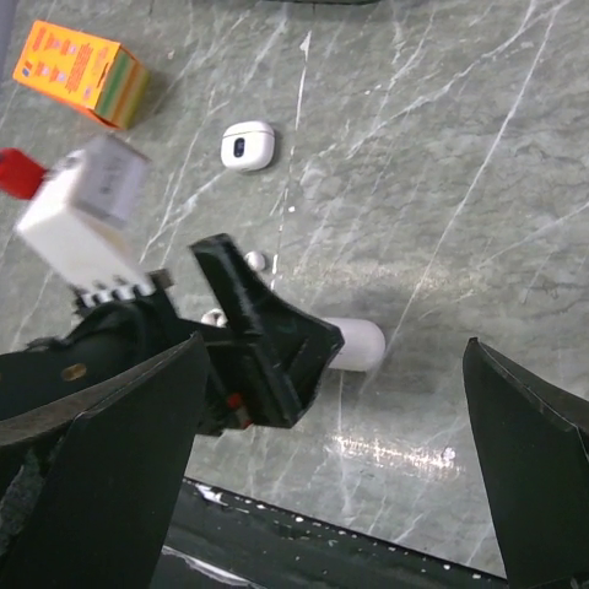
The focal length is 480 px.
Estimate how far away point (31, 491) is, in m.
0.069
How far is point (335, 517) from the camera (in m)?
0.379
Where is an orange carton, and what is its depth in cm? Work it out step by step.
Position in the image: (84, 70)
Endpoints: (25, 41), (138, 97)
Span in pixels = √((138 − 25)² + (97 − 41)²) = 126 px
Actual span ≈ 13.8 cm
Distance = focal length × actual span ÷ span in pixels = 480 × 13.8 ÷ 126 = 52.6 cm
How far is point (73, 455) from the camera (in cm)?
7.9
